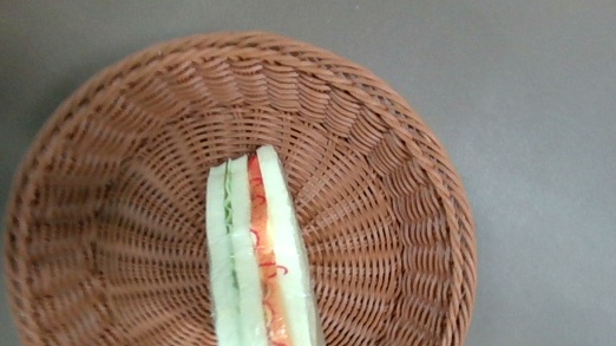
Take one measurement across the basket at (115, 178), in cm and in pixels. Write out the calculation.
Physical size ≈ 28.6 cm
Opposite edges: (5, 259), (474, 259)
Size in pixels = 474 - 5 = 469 px
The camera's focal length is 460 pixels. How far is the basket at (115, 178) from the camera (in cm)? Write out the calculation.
Distance from the camera = focal length × physical size / size in pixels = 460 × 28.6 / 469 = 28.1 cm
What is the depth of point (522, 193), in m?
0.329
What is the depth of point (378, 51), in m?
0.307
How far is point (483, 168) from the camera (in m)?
0.324
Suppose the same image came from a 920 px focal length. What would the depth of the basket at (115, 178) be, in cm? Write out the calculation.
Distance from the camera = focal length × physical size / size in pixels = 920 × 28.6 / 469 = 56.1 cm
